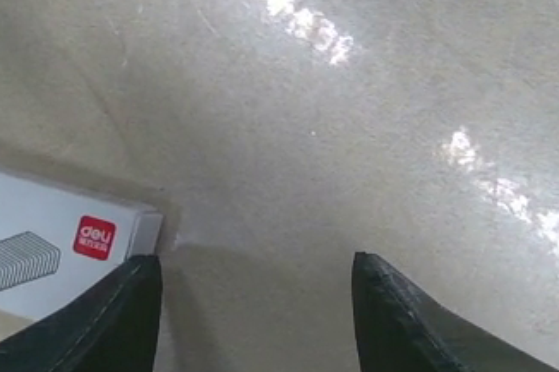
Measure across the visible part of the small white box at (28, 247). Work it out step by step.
Actual size ≈ 2.9 cm
Edges: (11, 312), (45, 184)
Size in pixels = √((45 − 11)² + (312 − 184)²) = 132 px
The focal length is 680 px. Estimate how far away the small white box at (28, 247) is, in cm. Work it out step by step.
Depth = focal length × actual size ÷ size in pixels = 680 × 2.9 ÷ 132 = 14.9 cm
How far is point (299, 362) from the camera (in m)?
0.15
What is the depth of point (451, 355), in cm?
8.7
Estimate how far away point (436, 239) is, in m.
0.15
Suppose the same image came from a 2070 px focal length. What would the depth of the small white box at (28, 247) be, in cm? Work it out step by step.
Depth = focal length × actual size ÷ size in pixels = 2070 × 2.9 ÷ 132 = 45.5 cm
